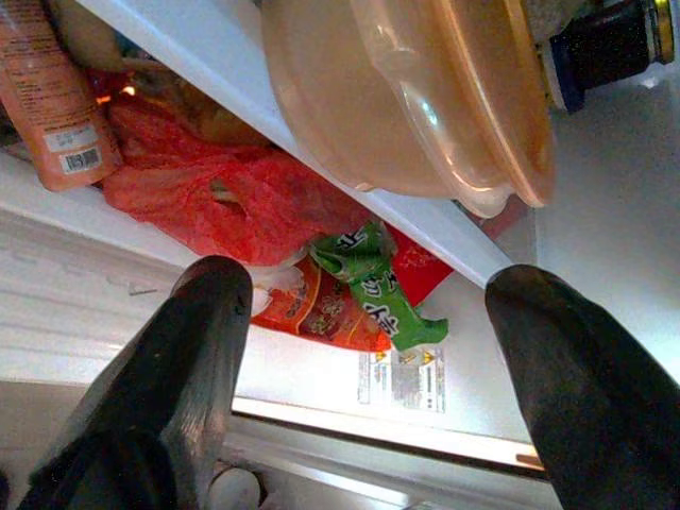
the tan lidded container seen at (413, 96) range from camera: 9.6 cm
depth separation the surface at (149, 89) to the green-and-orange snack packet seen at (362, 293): 17.3 cm
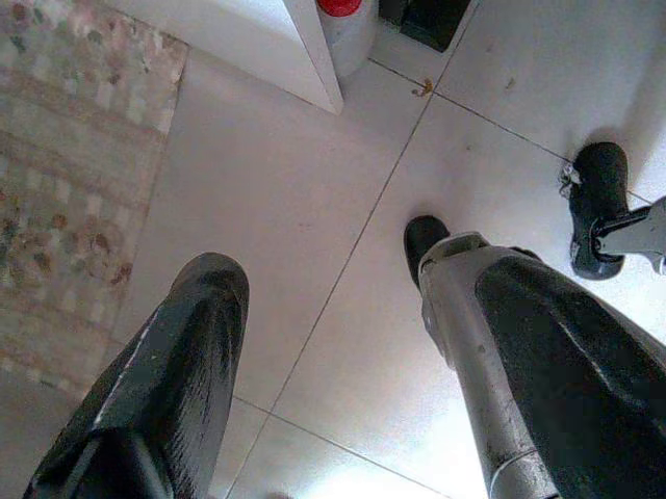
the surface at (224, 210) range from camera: 65.3 cm
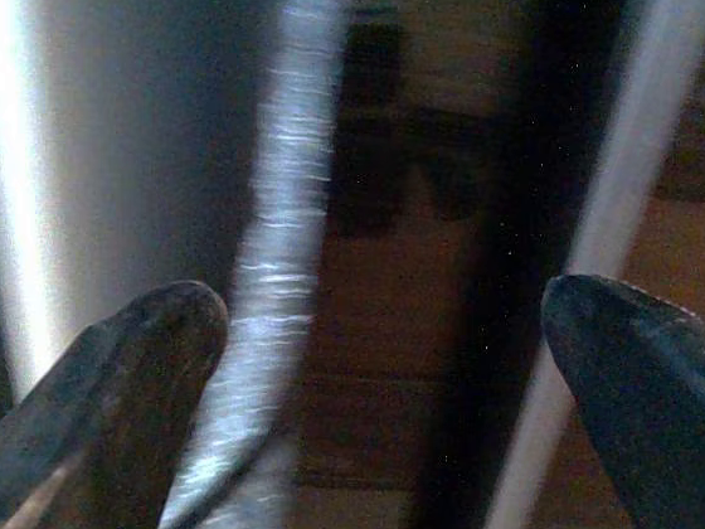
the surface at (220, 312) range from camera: 10.2 cm
